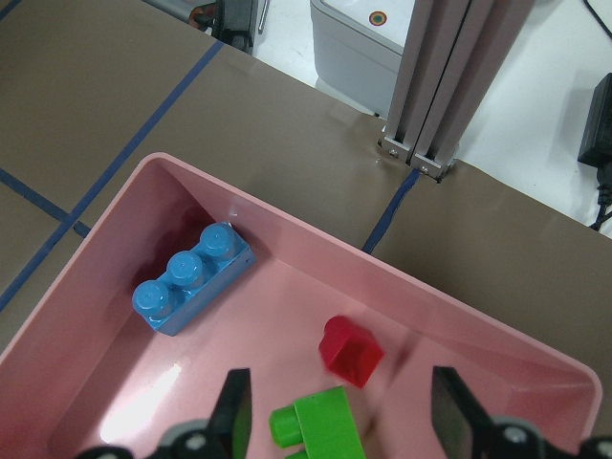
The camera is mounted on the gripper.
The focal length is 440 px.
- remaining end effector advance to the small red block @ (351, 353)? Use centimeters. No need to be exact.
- Around 17 centimeters to go.
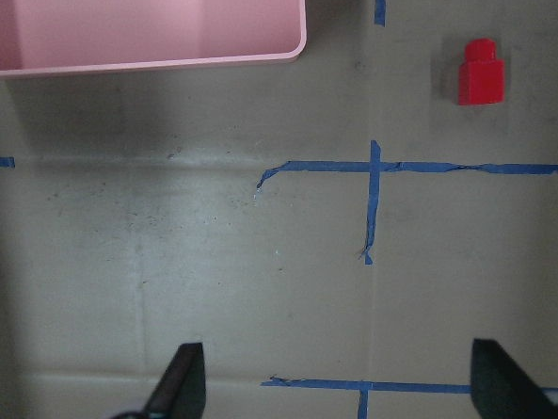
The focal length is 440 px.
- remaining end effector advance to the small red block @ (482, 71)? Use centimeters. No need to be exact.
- Around 24 centimeters to go.
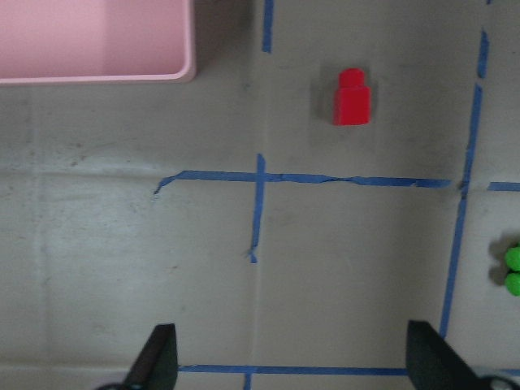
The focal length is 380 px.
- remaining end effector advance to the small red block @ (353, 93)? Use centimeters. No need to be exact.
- Around 23 centimeters to go.
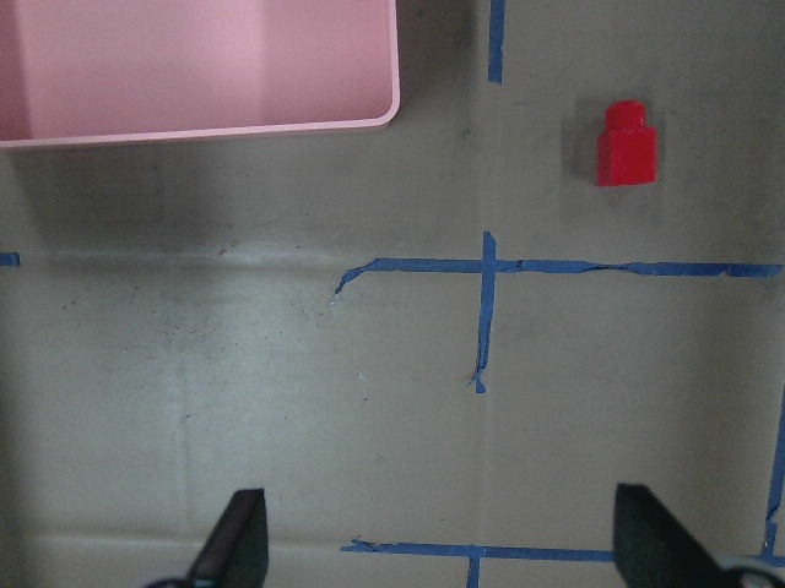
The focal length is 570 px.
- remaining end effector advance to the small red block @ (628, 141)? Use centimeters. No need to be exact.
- Around 24 centimeters to go.
